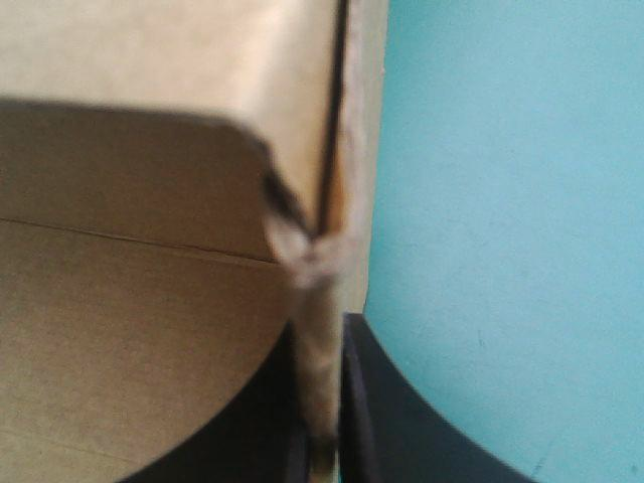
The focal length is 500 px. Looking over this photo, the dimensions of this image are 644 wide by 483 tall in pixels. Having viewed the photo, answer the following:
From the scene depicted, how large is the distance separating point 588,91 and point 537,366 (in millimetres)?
136

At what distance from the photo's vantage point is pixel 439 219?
243 mm

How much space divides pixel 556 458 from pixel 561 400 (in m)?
0.023

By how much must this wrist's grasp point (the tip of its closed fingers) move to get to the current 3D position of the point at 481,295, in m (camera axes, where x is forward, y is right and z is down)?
(0.108, 0.073, 0.003)

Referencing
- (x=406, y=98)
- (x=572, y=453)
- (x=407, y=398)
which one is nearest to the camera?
(x=407, y=398)

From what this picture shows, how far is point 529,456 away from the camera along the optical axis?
8.17 inches

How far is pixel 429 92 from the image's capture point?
263 millimetres

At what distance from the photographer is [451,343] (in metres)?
0.226

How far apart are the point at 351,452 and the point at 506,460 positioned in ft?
0.514

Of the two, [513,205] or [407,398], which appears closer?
[407,398]

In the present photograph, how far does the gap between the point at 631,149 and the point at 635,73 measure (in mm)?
40

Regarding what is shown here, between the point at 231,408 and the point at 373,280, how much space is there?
0.545 feet

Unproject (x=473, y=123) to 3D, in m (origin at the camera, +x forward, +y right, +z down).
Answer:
(0.254, 0.078, -0.048)

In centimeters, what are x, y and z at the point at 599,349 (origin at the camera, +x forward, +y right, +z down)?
(21.6, 12.0, 5.7)

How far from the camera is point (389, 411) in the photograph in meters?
0.078

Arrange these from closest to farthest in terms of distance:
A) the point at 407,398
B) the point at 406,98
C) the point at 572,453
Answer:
the point at 407,398 < the point at 572,453 < the point at 406,98

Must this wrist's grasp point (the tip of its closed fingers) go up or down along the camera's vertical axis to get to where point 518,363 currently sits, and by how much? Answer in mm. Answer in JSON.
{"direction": "down", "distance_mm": 32}

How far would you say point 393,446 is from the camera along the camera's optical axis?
0.068 meters

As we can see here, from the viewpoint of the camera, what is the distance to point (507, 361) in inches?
8.65

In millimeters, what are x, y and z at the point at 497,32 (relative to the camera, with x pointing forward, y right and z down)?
(265, 93, -98)

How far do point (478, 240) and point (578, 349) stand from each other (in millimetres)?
62

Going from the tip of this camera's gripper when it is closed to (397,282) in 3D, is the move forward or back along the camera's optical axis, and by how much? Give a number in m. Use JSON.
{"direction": "forward", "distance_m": 0.115}

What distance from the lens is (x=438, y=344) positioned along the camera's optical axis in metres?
0.227

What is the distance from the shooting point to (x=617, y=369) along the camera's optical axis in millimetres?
213

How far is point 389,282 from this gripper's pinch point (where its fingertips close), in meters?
0.120

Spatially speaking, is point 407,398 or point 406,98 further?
point 406,98
